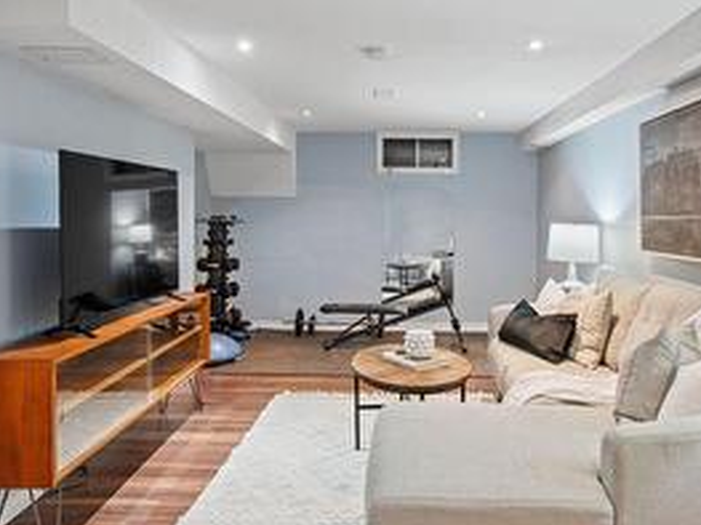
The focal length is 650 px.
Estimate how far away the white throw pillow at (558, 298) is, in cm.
448.0
